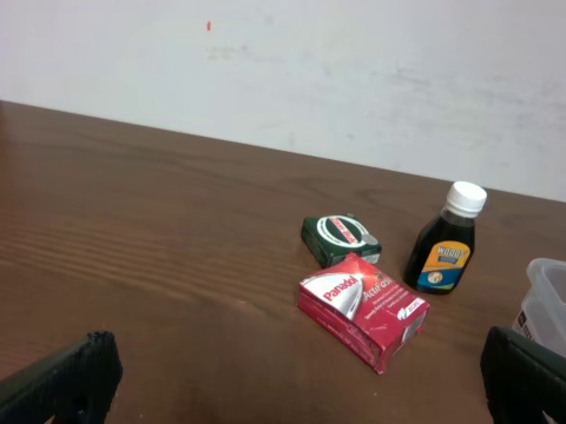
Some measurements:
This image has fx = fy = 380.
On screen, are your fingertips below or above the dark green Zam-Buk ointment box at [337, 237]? Below
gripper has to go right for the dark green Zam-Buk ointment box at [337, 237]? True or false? True
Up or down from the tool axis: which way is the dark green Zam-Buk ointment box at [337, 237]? down
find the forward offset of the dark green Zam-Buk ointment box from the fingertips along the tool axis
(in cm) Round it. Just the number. 27
